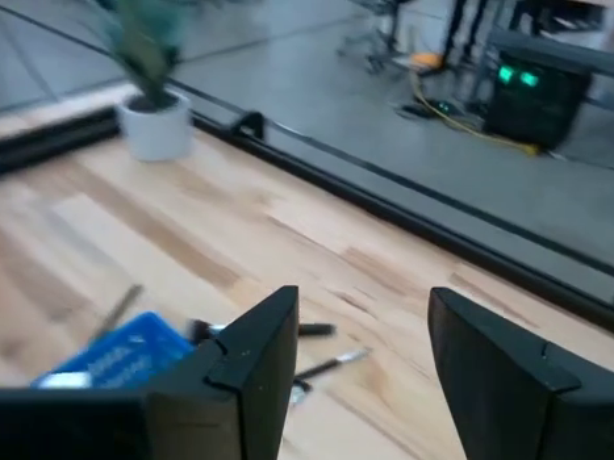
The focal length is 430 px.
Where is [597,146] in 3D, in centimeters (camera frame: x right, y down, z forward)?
(188.5, -54.2, 267.1)

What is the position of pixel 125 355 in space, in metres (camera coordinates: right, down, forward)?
(-0.145, 0.101, 0.347)

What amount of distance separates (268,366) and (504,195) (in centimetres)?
239.7

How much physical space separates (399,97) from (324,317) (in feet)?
10.001

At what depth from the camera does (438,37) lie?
365.1 centimetres

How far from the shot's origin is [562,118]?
247.8 cm

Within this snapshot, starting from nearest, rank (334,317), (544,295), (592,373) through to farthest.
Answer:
(592,373), (334,317), (544,295)

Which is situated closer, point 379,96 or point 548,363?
point 548,363

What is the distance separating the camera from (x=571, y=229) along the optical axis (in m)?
2.001

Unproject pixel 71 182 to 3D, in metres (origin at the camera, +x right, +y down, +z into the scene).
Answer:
(-0.320, -0.065, 0.594)

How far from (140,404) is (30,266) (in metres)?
0.518

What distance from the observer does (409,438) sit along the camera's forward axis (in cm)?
33.9

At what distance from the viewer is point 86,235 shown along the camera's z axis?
511 mm

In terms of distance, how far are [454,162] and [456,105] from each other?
843 mm

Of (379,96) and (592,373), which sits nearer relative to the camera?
(592,373)

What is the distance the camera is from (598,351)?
0.411m

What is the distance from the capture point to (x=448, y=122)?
9.453 ft

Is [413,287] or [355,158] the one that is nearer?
[413,287]

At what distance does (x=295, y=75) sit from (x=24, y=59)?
6.780 ft

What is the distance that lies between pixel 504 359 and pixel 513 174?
260.5 cm

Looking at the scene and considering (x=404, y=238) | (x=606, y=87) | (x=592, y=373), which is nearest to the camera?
(x=592, y=373)

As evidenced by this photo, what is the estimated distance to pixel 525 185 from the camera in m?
2.297

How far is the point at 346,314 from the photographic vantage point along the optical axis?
1.430 feet
